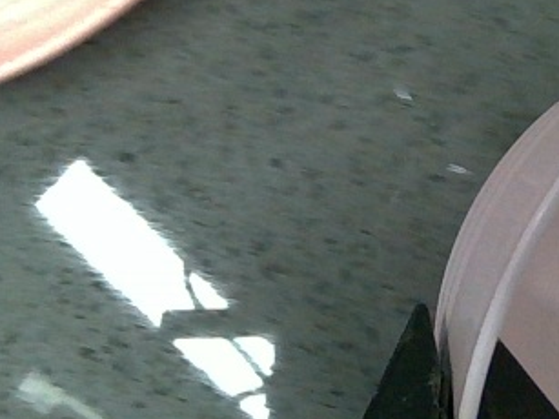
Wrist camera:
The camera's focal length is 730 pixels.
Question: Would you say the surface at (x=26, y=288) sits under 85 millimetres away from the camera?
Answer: no

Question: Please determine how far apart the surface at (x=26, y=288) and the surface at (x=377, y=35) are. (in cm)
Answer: I get 10.2 centimetres.

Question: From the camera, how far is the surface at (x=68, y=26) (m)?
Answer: 0.148 metres or so.

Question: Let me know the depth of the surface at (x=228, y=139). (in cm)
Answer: It's 17.5 centimetres away.

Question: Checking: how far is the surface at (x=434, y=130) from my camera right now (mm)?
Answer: I'd say 172 millimetres.

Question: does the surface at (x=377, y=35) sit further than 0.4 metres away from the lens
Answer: no

